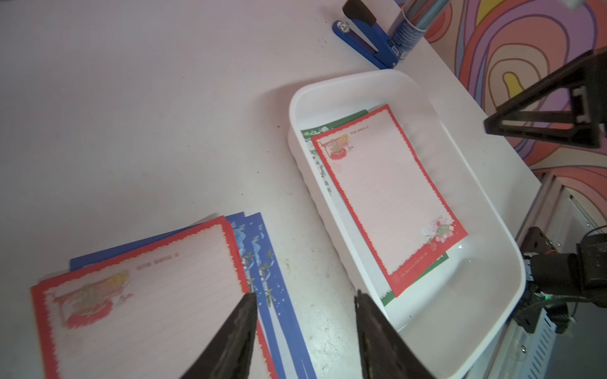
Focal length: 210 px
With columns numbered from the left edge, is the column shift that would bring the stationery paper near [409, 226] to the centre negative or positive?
Negative.
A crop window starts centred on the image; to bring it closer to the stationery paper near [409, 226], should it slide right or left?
Right.
